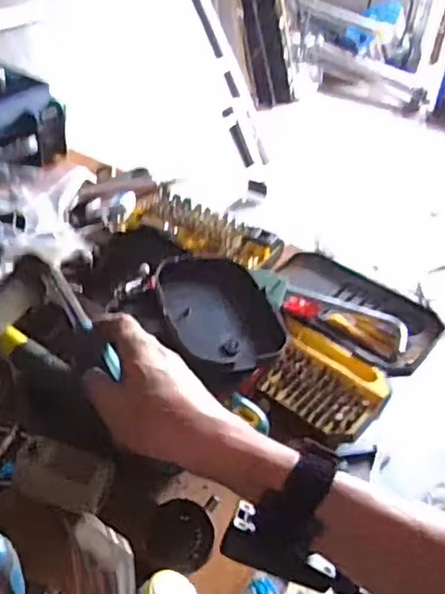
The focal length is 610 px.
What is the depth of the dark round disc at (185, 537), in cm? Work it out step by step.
Edge pixels: (185, 499), (185, 575)
Real span ~ 5.9 cm
Span in pixels = 575 - 499 = 76 px
Depth = focal length * real span / span in pixels = 610 * 5.9 / 76 = 47.4 cm
